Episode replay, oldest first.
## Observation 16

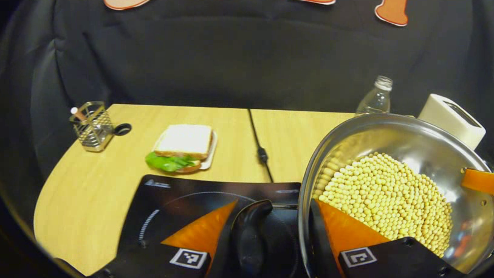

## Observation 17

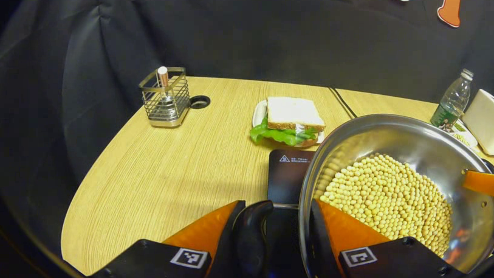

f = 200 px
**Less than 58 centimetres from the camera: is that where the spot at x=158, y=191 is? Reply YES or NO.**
YES

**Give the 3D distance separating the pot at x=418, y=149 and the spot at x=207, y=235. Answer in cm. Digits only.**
27.6

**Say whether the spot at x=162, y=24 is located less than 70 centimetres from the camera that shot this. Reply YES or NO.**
YES

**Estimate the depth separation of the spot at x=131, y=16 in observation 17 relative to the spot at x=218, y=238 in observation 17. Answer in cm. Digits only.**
33.9

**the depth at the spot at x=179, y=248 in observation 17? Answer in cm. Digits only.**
7.9

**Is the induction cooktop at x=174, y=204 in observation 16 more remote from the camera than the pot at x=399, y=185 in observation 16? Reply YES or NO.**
YES

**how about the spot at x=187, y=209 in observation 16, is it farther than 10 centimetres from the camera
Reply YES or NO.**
YES

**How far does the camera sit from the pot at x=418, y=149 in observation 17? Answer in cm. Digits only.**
19.1

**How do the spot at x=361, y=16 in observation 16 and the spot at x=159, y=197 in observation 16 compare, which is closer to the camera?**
spot at x=159, y=197 in observation 16

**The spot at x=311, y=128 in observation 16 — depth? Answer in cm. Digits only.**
51.0

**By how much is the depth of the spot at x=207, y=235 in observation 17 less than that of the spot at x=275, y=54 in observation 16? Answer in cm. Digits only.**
39.4

